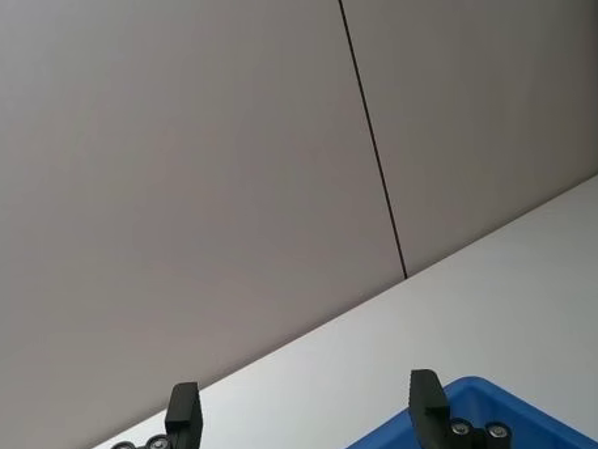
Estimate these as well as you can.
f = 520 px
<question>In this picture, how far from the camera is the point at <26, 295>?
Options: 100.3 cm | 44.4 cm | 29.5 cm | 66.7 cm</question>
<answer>44.4 cm</answer>
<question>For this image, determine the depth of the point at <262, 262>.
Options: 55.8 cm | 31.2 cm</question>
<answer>55.8 cm</answer>
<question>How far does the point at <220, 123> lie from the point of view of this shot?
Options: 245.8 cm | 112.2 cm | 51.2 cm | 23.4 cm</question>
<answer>51.2 cm</answer>
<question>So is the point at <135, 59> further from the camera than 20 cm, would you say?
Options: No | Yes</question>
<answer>Yes</answer>
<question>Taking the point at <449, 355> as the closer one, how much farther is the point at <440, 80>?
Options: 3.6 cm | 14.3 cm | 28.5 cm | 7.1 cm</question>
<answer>14.3 cm</answer>
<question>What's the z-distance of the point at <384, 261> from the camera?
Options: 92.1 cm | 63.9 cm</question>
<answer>63.9 cm</answer>
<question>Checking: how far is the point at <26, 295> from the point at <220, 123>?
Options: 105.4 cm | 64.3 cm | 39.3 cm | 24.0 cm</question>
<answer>24.0 cm</answer>
